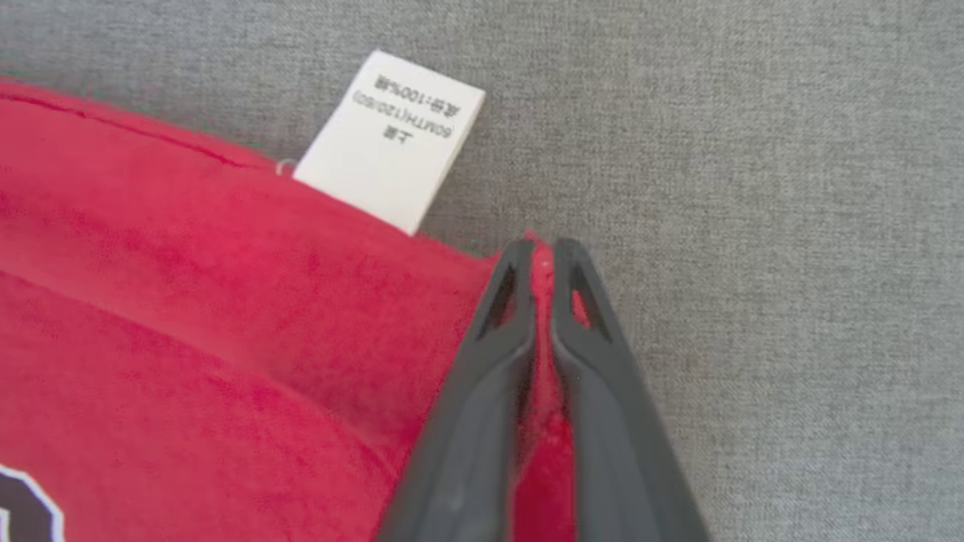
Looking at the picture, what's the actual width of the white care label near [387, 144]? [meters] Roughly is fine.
0.03 meters.
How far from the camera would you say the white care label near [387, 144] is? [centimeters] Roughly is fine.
11 centimeters.
